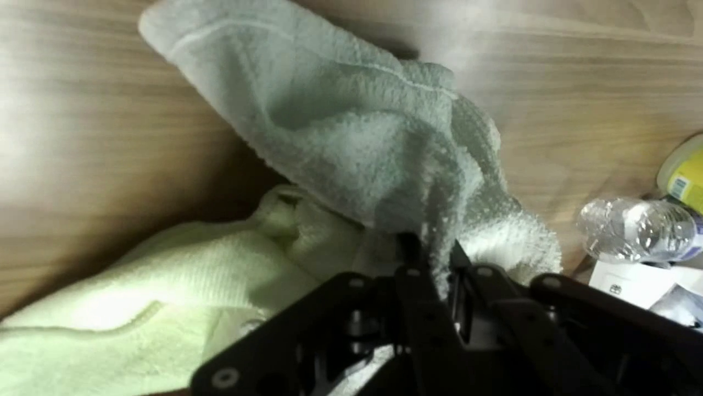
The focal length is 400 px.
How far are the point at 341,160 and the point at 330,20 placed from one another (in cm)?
7.7

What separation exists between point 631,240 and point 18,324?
1.551 ft

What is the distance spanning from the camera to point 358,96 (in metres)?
0.160

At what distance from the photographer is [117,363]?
22.0 cm

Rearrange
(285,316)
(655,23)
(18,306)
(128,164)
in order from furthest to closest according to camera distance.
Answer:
(655,23) → (18,306) → (128,164) → (285,316)

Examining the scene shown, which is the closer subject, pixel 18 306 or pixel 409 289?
pixel 409 289

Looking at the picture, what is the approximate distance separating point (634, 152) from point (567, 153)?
0.302 ft

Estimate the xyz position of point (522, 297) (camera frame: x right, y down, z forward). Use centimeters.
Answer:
(4.6, 2.7, 11.0)

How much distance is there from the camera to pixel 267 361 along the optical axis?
0.089m

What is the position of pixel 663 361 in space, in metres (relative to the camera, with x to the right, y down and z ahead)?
(0.072, 0.038, 0.094)

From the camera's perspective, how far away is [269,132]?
0.489ft

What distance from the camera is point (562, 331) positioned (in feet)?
0.303

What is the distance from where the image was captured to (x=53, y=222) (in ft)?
0.622

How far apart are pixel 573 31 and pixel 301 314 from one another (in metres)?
0.248

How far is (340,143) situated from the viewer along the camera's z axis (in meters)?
0.147

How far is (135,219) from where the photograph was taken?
0.206 meters

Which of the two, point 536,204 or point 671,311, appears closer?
point 536,204
